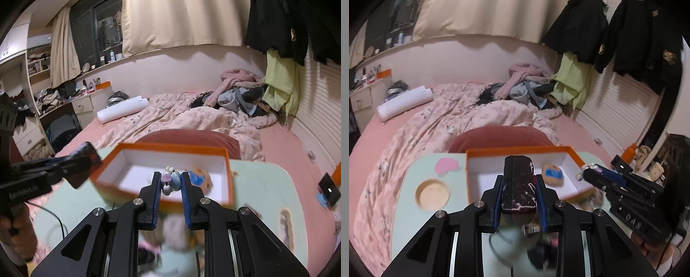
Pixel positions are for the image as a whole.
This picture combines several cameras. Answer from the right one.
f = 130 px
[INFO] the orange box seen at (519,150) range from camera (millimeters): 279
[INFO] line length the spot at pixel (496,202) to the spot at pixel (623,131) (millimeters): 984
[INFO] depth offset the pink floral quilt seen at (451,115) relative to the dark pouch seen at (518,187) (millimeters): 614
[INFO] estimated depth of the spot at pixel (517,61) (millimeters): 1206
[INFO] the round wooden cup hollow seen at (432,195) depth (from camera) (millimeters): 211
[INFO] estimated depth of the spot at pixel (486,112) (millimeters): 594
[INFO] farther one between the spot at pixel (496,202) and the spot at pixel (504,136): spot at pixel (504,136)
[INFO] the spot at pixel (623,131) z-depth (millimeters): 709
